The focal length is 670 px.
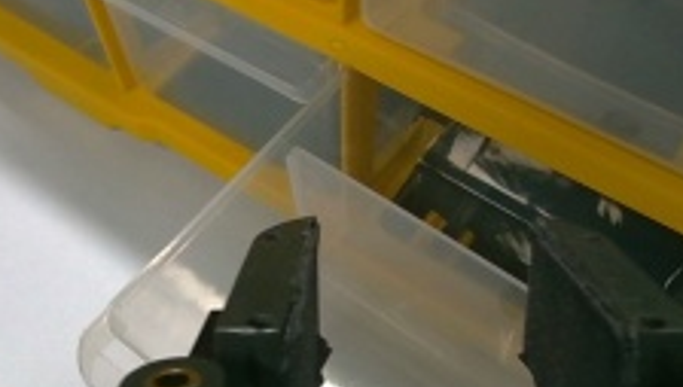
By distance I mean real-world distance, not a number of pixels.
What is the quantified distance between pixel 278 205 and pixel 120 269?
0.115 m

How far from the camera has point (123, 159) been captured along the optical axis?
31.0cm

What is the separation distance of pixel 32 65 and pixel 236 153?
11.6 cm

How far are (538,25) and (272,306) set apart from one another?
9.8cm

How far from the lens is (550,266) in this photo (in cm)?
9.7

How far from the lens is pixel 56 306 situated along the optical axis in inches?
10.51

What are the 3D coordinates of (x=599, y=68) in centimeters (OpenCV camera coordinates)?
(5.6, -2.7, 14.4)

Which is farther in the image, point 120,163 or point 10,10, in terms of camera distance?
point 10,10

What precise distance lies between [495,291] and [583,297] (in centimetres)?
9.7

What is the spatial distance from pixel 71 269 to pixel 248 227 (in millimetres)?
130

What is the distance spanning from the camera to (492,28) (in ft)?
0.508

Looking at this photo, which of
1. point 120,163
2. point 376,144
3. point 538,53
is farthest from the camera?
point 120,163

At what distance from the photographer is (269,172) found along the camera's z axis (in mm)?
182

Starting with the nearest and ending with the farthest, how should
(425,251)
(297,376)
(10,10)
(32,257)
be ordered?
(297,376), (425,251), (32,257), (10,10)

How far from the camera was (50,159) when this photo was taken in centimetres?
31.2

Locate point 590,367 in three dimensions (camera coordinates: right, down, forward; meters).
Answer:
(0.032, 0.022, 0.082)

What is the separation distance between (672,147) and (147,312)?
0.416 ft

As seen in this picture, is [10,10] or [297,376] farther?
[10,10]

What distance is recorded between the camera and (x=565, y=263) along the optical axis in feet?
0.300

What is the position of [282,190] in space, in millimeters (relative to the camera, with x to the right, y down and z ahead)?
(-17, -1, 191)

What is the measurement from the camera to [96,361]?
15.1 centimetres

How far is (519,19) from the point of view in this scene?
5.84 inches

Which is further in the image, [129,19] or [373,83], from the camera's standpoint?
[129,19]
